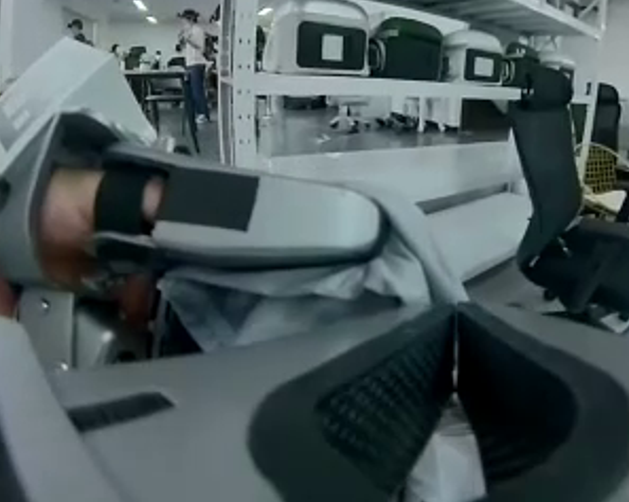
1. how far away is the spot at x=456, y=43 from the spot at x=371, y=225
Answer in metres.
approximately 1.300 metres
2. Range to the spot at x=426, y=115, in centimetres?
approximately 415.6 centimetres
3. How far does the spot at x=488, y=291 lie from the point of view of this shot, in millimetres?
approximately 1526 millimetres
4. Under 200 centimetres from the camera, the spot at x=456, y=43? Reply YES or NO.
YES
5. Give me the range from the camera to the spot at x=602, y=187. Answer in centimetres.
approximately 144.4 centimetres
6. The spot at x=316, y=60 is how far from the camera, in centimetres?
approximately 89.9 centimetres
